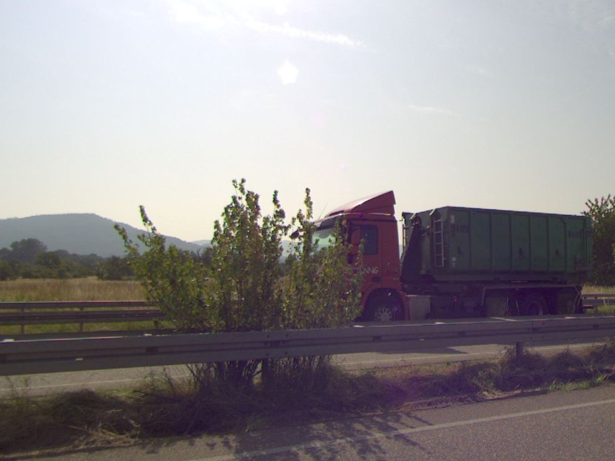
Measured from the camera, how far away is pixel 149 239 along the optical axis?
275 inches

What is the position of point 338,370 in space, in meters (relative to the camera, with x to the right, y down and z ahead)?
(0.39, 1.67, 7.42)

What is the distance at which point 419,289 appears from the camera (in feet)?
52.1

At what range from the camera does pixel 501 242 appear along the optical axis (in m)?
16.7

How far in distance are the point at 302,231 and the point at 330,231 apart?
75cm

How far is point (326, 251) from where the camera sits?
7339mm

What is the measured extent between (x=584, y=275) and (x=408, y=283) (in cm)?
755

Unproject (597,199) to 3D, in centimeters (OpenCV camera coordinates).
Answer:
(3074, -323, 6116)

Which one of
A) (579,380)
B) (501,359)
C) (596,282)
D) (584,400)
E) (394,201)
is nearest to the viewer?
(584,400)

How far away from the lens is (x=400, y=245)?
14941 millimetres

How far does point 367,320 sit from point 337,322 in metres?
0.73

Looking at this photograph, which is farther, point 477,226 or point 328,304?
point 477,226

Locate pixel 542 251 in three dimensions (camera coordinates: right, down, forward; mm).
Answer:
(7018, 606, 17373)

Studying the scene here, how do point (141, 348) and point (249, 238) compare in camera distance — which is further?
point (249, 238)

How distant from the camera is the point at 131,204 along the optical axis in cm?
744

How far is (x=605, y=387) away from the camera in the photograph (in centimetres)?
679

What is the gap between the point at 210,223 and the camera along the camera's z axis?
7192 mm

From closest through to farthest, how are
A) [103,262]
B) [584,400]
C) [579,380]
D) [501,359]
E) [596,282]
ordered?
[584,400], [579,380], [501,359], [596,282], [103,262]

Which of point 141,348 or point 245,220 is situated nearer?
point 141,348

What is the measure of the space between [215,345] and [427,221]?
9.92m

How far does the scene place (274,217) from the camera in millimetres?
7192

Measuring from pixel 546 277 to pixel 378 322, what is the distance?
1247cm

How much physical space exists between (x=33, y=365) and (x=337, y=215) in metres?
3.45
